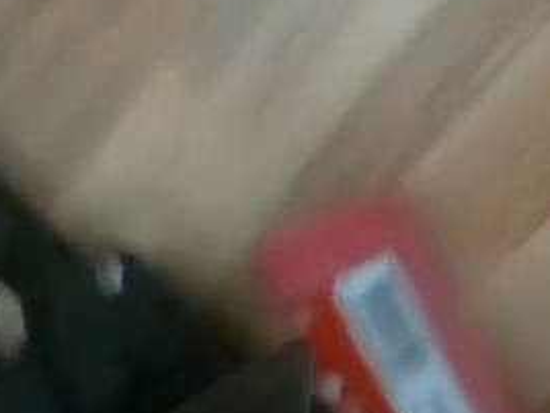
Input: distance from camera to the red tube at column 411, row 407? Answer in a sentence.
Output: Seen from the camera, the red tube at column 411, row 407 lies at a depth of 0.175m.
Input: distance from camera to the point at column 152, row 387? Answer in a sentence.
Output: Seen from the camera, the point at column 152, row 387 lies at a depth of 0.222m.
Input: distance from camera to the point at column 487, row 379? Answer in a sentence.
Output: Seen from the camera, the point at column 487, row 379 lies at a depth of 0.187m.
